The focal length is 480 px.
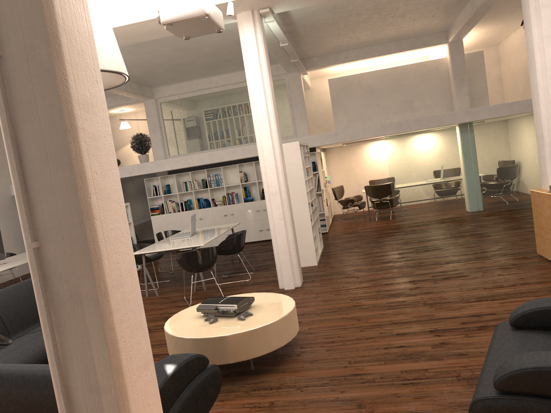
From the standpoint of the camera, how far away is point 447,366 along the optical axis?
4821 mm

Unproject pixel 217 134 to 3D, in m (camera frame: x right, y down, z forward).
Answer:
(-1.88, -2.33, 15.38)

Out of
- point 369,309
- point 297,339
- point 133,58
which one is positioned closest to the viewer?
point 297,339

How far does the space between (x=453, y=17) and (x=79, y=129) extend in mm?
12268

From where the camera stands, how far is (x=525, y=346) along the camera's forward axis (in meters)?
3.67

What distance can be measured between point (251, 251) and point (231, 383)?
8.24m

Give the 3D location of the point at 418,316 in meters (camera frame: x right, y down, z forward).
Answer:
(1.91, 1.46, 6.34)

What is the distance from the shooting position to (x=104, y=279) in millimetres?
2399

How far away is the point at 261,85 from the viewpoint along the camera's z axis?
8396 mm

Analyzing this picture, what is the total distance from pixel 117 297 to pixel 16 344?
4.28 metres

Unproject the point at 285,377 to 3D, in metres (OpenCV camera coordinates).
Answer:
(0.11, 1.84, 5.15)

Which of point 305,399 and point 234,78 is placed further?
point 234,78

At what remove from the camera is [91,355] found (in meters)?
2.42

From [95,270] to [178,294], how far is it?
7469mm

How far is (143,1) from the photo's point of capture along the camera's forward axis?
7.89 m

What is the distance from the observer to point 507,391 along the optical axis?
10.0ft

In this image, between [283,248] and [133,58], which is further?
[133,58]

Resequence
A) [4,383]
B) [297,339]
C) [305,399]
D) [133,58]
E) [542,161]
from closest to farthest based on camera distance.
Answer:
[4,383] → [305,399] → [297,339] → [542,161] → [133,58]

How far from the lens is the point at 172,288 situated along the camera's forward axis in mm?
10295

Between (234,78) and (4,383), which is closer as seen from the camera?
(4,383)

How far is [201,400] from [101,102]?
2649 millimetres

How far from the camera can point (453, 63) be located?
13818 mm

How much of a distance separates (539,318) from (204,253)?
19.0ft
